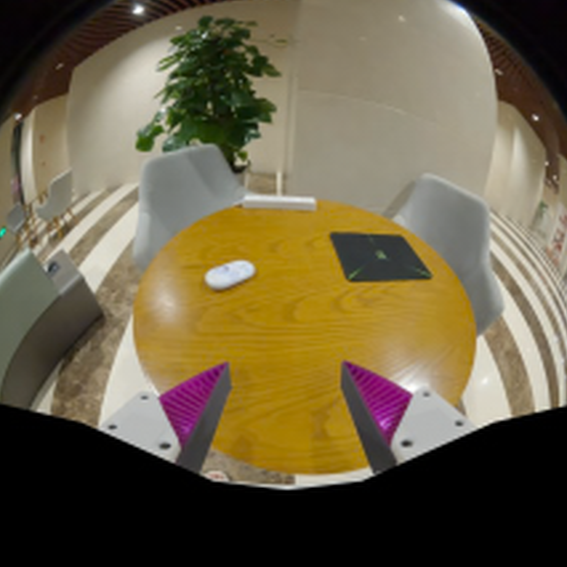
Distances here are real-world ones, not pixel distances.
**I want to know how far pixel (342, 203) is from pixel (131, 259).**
Roughly 1.837 m in a straight line.

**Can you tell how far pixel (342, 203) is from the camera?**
Estimated at 0.791 m.

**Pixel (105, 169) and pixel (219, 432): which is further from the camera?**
Pixel (105, 169).

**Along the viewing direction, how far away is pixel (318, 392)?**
Approximately 0.311 m.

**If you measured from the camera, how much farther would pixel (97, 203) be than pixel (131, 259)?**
Around 1.022 m deeper.

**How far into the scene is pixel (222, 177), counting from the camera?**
About 1.188 m.

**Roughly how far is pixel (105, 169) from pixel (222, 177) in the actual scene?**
Close to 3.796 m.

